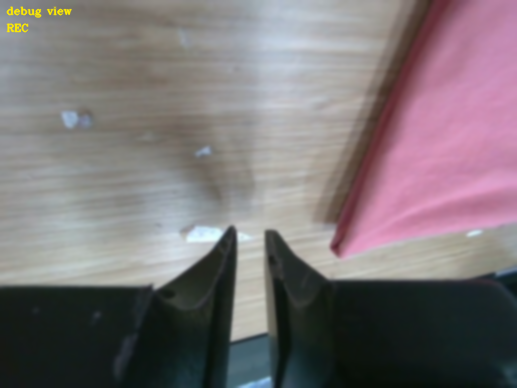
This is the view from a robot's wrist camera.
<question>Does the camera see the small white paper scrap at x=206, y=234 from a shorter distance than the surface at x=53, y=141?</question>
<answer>no</answer>
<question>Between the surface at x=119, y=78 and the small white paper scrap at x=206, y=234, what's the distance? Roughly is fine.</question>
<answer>roughly 3 inches</answer>
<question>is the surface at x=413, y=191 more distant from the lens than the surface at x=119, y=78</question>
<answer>yes</answer>
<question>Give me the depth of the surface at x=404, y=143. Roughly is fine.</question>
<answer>roughly 6 inches</answer>
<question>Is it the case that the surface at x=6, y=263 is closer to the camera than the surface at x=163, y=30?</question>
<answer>no</answer>
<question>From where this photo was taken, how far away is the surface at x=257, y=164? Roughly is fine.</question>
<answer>roughly 5 inches</answer>
